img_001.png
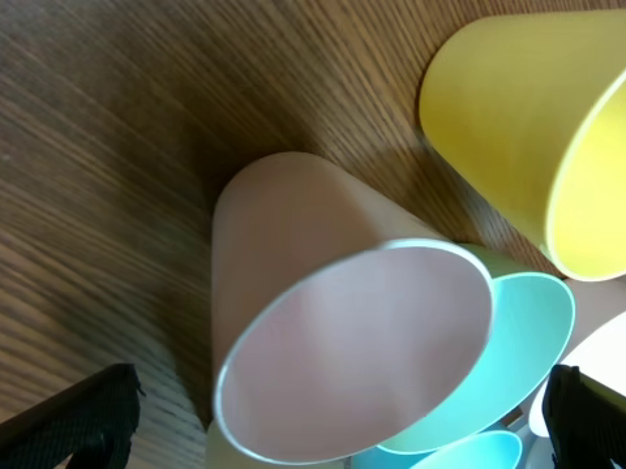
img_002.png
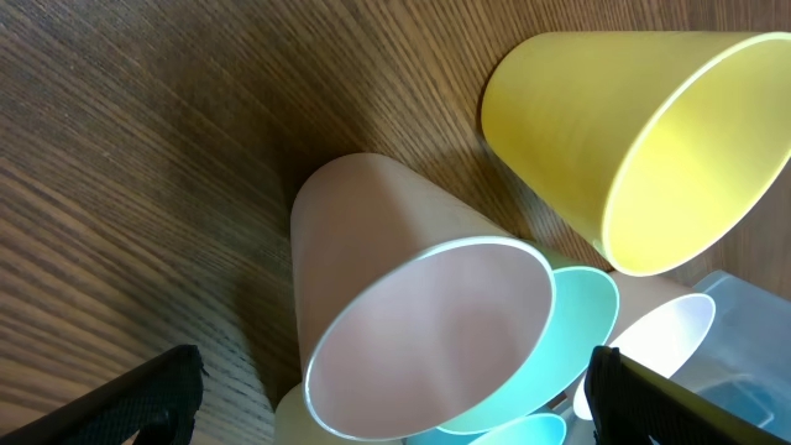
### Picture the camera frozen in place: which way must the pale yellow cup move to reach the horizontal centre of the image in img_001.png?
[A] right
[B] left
B

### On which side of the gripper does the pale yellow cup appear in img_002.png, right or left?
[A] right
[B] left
A

